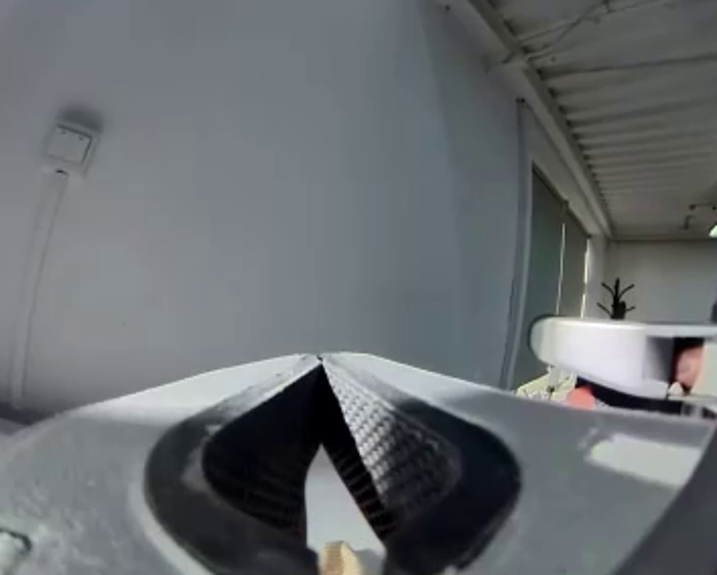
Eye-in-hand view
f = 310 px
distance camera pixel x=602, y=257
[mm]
Roughly 4657 mm.

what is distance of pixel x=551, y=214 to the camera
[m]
That's 2.855 m.

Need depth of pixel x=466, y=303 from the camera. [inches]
It's 52.0 in away.

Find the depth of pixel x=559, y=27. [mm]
About 1186 mm.

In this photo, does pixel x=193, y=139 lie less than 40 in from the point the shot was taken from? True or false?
True.

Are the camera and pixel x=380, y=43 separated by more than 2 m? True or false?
False.

